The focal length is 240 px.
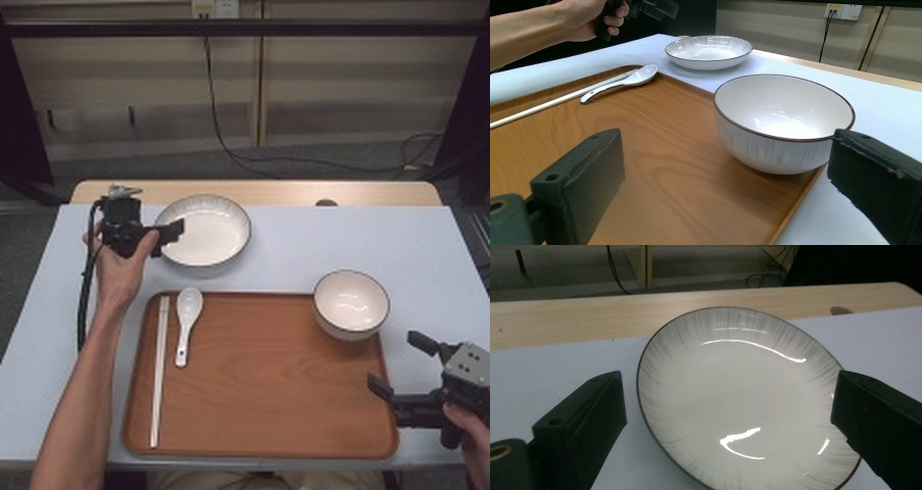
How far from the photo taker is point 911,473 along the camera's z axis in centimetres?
6.4

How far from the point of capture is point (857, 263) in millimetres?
1178

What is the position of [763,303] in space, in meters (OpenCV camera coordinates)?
(0.085, -0.096, 0.359)

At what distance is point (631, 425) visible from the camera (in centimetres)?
17.9

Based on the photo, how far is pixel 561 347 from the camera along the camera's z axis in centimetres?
21.3

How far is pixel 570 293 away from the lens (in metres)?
1.27

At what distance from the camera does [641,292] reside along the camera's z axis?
4.562 ft

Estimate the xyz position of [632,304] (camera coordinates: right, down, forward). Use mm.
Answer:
(-95, -81, 306)

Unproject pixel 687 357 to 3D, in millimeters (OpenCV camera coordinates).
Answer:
(-17, -9, 223)

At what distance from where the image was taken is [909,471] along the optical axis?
65 mm

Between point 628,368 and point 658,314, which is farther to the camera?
point 658,314

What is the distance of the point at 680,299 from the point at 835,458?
0.26m

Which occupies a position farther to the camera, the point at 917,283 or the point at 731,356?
the point at 917,283

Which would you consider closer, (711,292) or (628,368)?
(628,368)

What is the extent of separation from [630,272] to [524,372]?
1487 mm

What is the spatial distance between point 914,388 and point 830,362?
4.91 inches

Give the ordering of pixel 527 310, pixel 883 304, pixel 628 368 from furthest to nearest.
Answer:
pixel 883 304, pixel 527 310, pixel 628 368

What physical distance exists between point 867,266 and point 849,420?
1.38 m

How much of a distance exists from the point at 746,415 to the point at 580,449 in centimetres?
15.7

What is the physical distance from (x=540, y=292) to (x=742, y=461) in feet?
4.80

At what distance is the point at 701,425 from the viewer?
0.19 m

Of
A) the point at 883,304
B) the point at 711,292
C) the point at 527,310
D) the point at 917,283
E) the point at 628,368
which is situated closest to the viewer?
the point at 628,368

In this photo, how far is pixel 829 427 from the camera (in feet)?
0.67
